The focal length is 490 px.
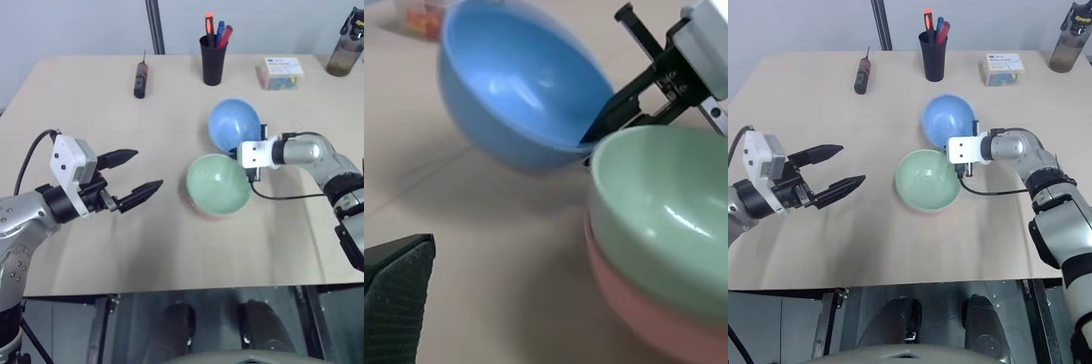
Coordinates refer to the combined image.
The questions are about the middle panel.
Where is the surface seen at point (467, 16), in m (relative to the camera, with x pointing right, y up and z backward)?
(-0.050, 0.105, -0.317)

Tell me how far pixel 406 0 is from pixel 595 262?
1.749ft

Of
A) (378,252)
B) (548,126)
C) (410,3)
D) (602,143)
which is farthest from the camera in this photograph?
(410,3)

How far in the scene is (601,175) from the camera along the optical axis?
24.3 centimetres

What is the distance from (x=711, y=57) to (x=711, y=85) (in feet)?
0.053

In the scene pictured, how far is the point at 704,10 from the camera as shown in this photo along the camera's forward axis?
256 millimetres

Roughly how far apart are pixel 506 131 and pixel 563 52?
11.9 cm

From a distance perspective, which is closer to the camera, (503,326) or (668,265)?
(668,265)

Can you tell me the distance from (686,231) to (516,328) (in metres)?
0.112

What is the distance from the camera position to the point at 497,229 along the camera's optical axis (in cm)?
33.2

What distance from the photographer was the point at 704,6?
10.07 inches

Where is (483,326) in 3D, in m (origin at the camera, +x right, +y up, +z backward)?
(-0.034, -0.080, -0.267)

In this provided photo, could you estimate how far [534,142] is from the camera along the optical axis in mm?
275

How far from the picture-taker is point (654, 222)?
280 mm

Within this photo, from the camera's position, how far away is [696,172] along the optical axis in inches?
11.23

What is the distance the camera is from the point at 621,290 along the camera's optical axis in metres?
0.208

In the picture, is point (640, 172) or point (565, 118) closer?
point (640, 172)

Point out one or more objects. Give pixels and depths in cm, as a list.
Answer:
- pink bowl (679, 322): 19.1 cm
